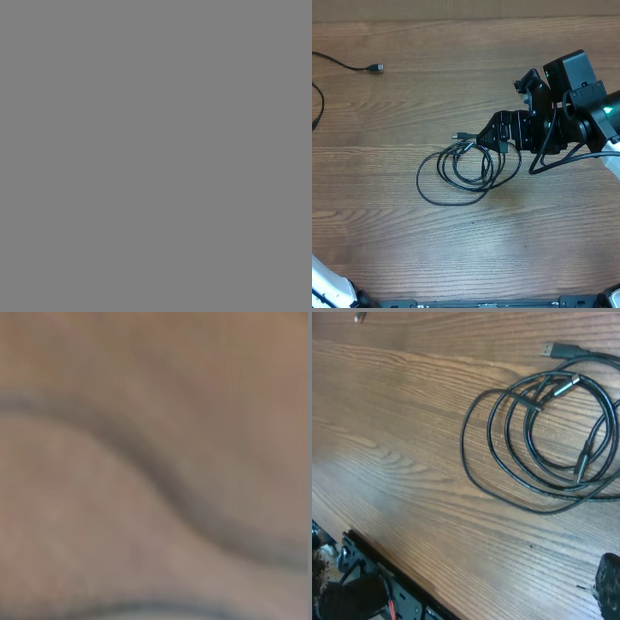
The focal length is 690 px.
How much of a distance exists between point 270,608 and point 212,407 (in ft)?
0.38

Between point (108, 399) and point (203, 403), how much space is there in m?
0.05

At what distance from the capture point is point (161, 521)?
1.178 feet

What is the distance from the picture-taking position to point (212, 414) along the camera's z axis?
38.9 centimetres

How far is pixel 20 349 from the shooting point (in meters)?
0.38

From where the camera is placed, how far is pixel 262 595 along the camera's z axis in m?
0.36

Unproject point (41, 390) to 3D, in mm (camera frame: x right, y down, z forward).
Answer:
(-62, -41, 372)

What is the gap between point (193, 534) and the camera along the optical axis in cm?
36.0

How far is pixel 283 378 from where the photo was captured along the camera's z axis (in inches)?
16.05

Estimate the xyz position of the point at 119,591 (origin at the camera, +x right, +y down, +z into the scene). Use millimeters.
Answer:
(-18, 63, 340)

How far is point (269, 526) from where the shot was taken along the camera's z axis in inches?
14.61

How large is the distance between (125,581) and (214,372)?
5.26 inches

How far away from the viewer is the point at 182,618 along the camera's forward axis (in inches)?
13.48

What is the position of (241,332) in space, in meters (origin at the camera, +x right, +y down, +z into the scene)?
(0.050, -0.079, 0.414)

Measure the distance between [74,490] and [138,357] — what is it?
0.09 m

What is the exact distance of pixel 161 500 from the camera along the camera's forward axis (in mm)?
363

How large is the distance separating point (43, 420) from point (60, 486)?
38mm
